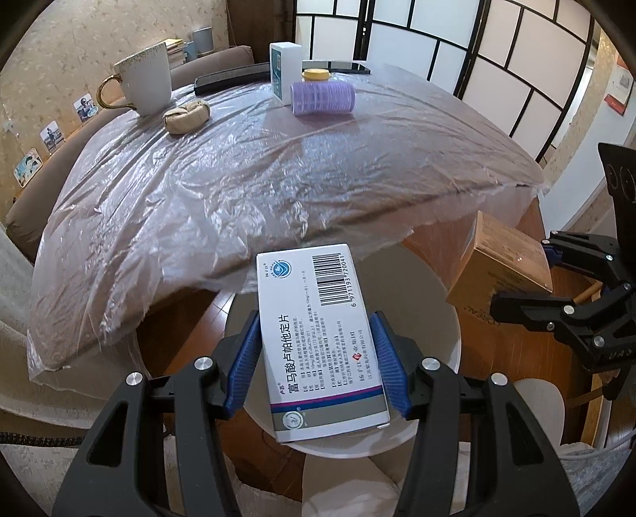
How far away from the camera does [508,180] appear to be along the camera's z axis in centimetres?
20.4

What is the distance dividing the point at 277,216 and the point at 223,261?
0.046 meters

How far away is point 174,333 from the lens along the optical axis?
0.885 meters

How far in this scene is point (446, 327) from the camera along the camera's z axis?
0.881ft

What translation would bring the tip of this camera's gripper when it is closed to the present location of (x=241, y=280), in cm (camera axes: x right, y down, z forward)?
(-4.2, -2.3, 0.3)

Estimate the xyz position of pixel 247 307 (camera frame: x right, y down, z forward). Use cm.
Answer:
(-7.9, 5.5, 27.1)

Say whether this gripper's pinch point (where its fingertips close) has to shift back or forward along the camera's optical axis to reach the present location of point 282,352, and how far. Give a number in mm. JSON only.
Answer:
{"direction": "back", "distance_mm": 32}

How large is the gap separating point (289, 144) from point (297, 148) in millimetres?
11

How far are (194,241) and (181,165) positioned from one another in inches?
3.79

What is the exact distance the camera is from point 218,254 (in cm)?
14.0

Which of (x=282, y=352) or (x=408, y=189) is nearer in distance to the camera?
(x=282, y=352)

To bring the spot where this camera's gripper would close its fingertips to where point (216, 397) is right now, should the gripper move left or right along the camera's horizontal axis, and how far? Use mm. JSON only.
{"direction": "left", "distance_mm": 31}

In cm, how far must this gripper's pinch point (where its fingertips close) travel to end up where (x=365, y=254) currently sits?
5.5

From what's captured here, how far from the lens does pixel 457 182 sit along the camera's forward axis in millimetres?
190

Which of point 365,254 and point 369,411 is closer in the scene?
point 369,411

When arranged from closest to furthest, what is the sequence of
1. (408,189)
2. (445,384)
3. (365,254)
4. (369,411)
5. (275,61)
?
(445,384)
(369,411)
(365,254)
(408,189)
(275,61)

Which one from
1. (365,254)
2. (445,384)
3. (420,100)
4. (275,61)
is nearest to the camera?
(445,384)

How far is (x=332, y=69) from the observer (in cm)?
34.1

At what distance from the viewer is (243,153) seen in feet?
0.638

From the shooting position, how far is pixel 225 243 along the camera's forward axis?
14.4 centimetres

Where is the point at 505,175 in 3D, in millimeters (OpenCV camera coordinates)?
(223, -98, 210)

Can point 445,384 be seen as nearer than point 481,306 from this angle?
Yes

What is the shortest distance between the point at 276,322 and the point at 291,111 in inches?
9.45

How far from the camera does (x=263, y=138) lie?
0.208 m

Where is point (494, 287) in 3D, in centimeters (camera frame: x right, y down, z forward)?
(9.7, 1.5, 10.6)

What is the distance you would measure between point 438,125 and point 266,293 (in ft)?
0.971

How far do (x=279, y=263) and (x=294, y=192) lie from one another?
0.069 m
